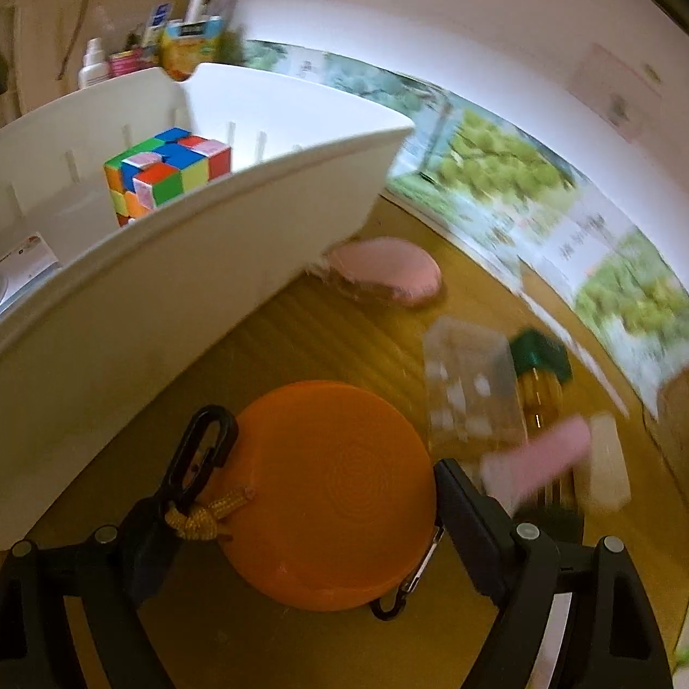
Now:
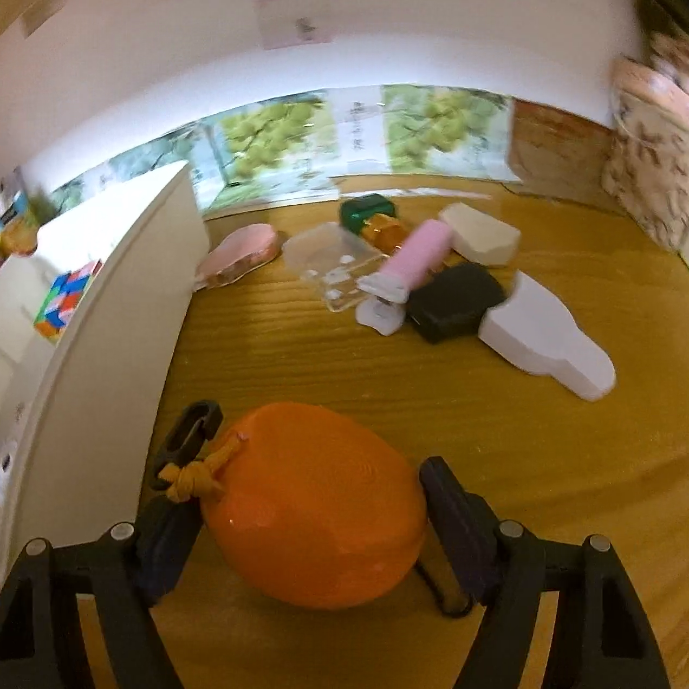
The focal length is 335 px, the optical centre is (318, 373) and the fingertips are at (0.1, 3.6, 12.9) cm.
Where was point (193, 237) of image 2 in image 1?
[353, 211]
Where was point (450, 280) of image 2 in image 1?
[552, 520]
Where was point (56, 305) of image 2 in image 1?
[142, 163]
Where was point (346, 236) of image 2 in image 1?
[504, 360]
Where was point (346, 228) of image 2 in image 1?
[512, 354]
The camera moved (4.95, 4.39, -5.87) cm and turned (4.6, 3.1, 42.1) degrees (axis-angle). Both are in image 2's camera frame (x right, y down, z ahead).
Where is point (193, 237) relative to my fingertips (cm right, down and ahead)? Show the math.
Same point in image 1: (353, 211)
Lens distortion: too large to triangulate
Depth ≈ 24.2 cm
Right of the camera ≈ -10.2 cm
Down from the camera ≈ -11.0 cm
Offset = (right, down, depth) − fingertips = (-10.2, -11.0, 24.2) − (0.1, 3.6, 12.9) = (-10.3, -14.6, 11.3) cm
Between the fingers? no
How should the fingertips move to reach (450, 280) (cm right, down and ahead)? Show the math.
Same point in image 1: (552, 520)
Lens distortion: too large to triangulate
Depth ≈ 18.4 cm
Right of the camera ≈ 7.9 cm
Down from the camera ≈ -5.6 cm
Offset = (right, down, depth) − fingertips = (7.9, -5.6, 18.4) − (0.1, 3.6, 12.9) = (7.8, -9.2, 5.5) cm
Between the fingers? no
